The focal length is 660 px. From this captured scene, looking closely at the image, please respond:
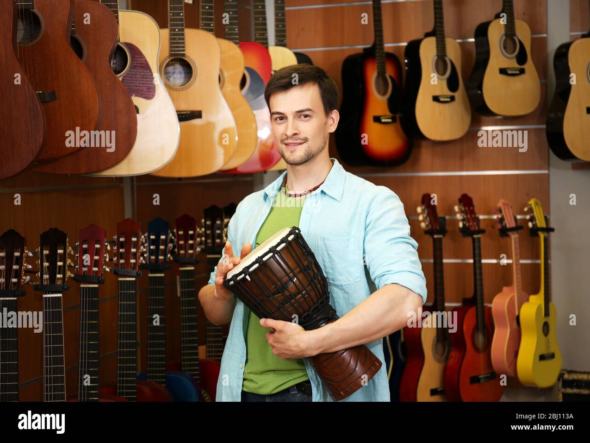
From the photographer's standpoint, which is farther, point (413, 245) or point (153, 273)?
point (153, 273)

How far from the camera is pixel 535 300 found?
392cm

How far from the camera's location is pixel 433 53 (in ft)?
12.9

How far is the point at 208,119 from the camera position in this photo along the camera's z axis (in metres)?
3.14

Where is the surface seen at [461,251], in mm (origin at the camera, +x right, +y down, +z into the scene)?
(1087, 195, 4292)

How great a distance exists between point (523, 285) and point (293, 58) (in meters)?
2.04

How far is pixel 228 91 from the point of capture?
10.9 ft

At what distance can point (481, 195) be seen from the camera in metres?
4.26

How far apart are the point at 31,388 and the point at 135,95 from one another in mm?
1317

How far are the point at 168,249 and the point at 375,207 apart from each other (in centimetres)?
155

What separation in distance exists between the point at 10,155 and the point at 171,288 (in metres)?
1.77

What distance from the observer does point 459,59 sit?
4.00m

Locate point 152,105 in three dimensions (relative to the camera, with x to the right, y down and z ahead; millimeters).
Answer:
(-610, -496, 2809)

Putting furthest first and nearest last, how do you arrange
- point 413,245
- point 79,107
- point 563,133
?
point 563,133
point 79,107
point 413,245

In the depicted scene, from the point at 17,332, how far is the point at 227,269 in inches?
50.2

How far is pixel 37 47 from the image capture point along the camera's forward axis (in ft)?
7.56

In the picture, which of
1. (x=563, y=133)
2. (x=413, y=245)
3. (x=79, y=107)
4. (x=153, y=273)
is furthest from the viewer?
(x=563, y=133)

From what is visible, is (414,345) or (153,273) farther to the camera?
(414,345)

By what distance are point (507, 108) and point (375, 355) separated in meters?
2.54

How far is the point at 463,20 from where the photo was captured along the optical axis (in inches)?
166

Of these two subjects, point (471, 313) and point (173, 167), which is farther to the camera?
point (471, 313)

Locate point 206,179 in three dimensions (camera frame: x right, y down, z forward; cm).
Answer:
(-55, -26, 409)

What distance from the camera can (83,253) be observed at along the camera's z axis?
2589 millimetres
